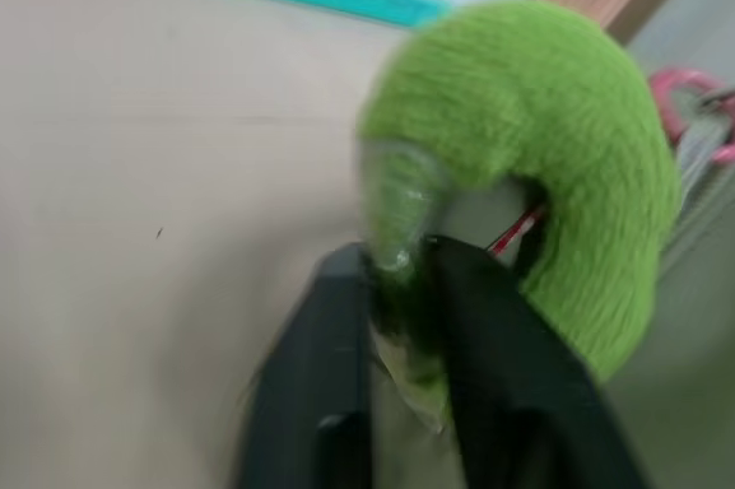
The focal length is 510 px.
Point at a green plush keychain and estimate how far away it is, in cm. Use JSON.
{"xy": [515, 89], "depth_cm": 7.9}
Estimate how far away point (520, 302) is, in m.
0.07
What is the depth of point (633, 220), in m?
0.08
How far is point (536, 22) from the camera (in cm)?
8.1
